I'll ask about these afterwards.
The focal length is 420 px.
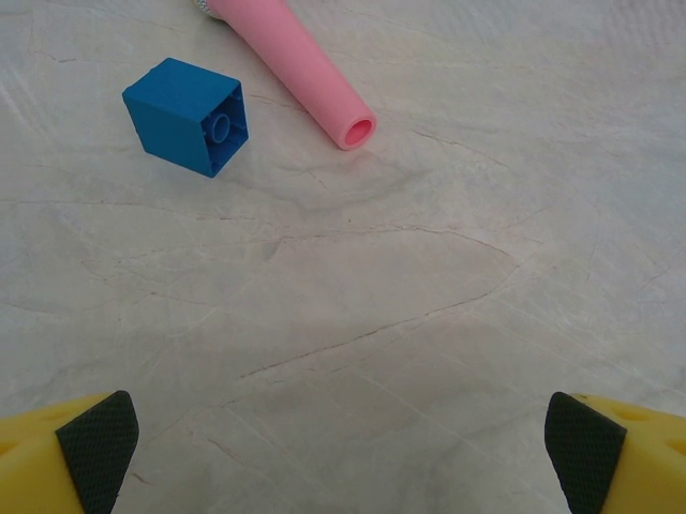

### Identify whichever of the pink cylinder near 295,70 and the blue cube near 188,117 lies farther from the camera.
pink cylinder

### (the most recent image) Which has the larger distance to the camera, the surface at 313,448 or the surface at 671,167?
surface at 671,167

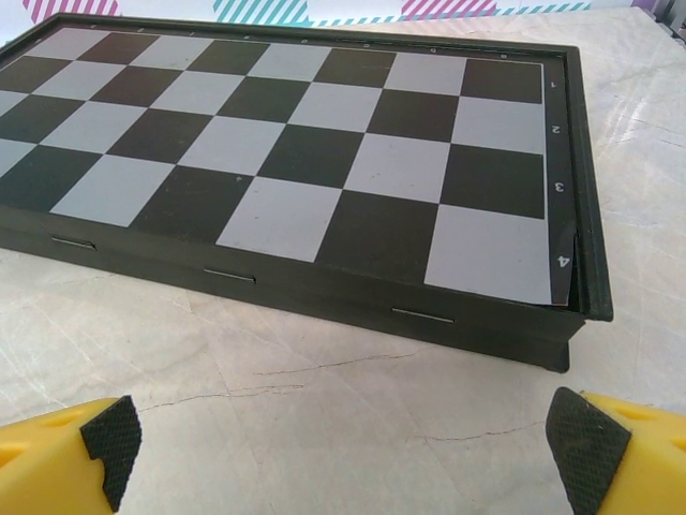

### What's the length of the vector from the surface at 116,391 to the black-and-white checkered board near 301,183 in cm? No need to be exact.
11

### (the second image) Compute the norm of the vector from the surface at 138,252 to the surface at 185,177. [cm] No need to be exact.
4

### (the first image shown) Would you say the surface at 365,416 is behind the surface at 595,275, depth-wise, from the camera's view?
no

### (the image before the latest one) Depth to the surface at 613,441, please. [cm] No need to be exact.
7

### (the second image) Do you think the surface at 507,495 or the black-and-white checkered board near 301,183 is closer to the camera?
surface at 507,495

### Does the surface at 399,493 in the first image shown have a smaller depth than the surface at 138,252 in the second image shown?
yes

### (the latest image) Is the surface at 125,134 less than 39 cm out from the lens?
yes

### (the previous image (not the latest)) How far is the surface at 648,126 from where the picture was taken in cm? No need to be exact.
23

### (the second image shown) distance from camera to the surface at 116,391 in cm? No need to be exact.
17

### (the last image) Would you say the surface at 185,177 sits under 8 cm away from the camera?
no

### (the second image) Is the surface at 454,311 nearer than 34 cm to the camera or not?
yes

